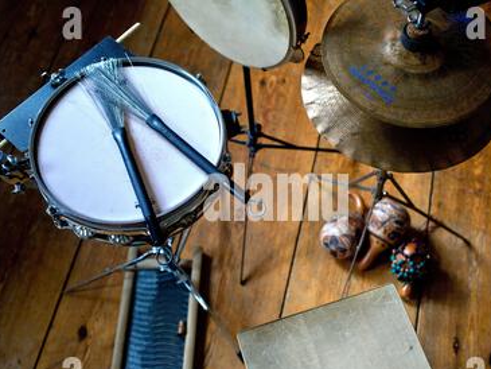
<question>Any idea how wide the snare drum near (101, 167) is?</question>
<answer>~34 centimeters</answer>
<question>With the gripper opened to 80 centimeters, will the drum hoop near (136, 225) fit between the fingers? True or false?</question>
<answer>true</answer>
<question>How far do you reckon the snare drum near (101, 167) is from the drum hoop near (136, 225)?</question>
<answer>~13 centimeters</answer>
